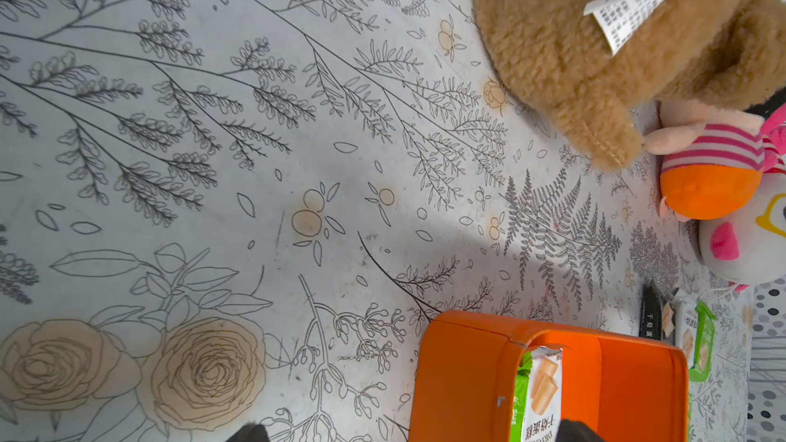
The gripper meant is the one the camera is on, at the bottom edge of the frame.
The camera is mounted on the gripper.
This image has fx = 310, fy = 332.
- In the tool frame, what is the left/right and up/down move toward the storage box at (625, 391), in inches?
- 6.7 in right and 4.2 in down
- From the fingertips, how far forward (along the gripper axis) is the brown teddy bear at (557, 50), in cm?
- approx. 12.4 cm
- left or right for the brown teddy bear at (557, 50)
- right
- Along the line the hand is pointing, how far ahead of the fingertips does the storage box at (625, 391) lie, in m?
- approx. 0.110 m
